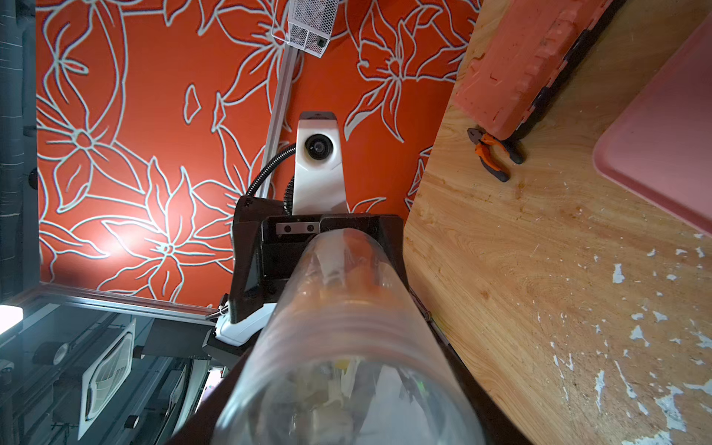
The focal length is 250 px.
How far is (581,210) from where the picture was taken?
30.9 centimetres

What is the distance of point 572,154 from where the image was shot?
0.334 metres

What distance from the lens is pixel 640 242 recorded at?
25.2 centimetres

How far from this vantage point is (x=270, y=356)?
6.1 cm

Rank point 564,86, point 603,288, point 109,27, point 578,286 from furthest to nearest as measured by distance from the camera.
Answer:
point 109,27, point 564,86, point 578,286, point 603,288

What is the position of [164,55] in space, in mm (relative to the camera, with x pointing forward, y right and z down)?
(569, -421, -344)

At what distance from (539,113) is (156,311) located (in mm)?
997

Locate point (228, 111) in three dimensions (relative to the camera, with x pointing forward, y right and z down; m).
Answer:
(0.624, -0.300, -0.245)

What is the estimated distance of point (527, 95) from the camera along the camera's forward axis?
0.369 meters

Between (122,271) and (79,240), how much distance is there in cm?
12.0

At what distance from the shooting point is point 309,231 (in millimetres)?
227

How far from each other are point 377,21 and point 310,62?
7.71 inches

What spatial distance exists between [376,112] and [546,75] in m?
0.402

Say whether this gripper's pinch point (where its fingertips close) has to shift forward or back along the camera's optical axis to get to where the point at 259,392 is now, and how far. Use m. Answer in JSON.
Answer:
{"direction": "back", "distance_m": 0.038}

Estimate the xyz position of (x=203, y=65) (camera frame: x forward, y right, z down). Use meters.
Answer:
(0.587, -0.343, -0.334)

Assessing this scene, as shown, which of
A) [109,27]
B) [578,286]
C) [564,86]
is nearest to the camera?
[578,286]

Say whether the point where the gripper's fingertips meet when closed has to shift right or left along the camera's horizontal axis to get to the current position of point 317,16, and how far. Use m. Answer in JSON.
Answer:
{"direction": "left", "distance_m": 0.062}

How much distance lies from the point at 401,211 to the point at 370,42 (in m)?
0.439

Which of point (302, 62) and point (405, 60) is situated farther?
point (405, 60)

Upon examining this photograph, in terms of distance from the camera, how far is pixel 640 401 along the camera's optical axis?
0.229 meters

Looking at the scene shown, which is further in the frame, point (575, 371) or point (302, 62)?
point (302, 62)

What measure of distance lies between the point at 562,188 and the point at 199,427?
0.435 meters

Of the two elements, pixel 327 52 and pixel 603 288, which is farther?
pixel 327 52

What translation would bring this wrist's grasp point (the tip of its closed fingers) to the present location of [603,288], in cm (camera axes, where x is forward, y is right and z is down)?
(17.7, 27.8, 2.3)

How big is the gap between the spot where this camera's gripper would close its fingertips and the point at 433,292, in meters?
0.499

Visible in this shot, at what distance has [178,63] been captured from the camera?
1.895 feet

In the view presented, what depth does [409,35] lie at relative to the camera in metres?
0.653
